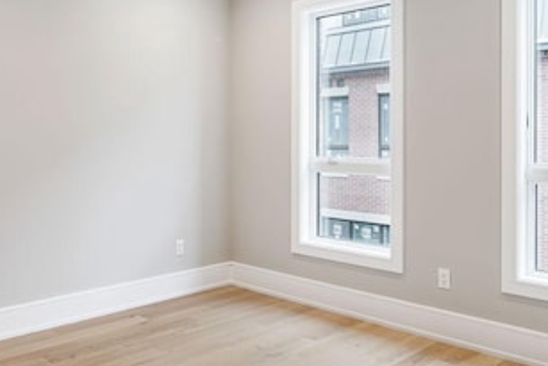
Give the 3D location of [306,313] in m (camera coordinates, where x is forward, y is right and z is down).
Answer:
(4.27, 0.21, 0.93)

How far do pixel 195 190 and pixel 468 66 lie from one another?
7.53ft

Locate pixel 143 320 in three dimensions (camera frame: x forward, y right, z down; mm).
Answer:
(3975, -915, 947)

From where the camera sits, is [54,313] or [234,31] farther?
[234,31]

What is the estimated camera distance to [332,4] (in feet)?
14.0

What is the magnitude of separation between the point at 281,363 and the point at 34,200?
1862mm

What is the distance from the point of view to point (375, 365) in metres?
3.36

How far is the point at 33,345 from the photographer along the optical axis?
11.3ft

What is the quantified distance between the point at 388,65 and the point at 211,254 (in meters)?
2.13

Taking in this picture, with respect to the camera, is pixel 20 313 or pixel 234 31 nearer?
pixel 20 313

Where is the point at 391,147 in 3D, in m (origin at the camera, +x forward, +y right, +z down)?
(3.97, 0.78, -0.25)

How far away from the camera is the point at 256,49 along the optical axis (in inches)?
188

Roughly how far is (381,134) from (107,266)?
218cm

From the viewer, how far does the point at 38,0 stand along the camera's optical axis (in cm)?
358

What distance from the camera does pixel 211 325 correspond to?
3.93 metres

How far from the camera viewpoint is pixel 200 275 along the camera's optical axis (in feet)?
15.8

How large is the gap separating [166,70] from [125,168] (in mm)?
860

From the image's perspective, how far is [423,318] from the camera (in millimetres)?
3861

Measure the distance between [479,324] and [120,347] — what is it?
2.16 meters

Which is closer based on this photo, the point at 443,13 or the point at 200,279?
the point at 443,13

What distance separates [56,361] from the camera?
3.23 m
